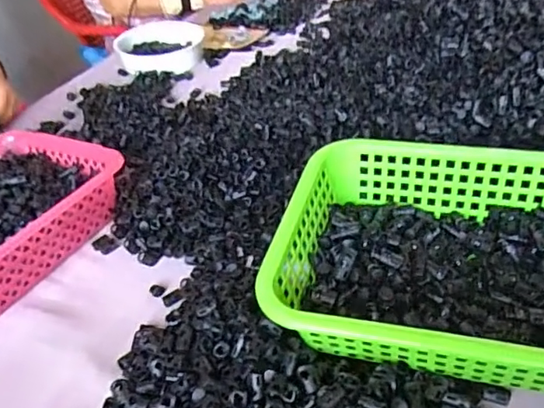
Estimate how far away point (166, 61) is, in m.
0.948
